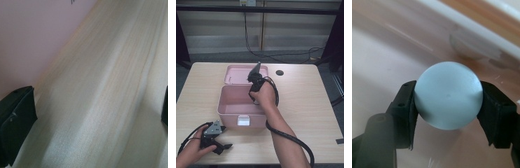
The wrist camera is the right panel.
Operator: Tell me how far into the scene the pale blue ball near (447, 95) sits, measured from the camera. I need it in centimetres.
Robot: 8.6
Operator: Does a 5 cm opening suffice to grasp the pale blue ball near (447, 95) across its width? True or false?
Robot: True
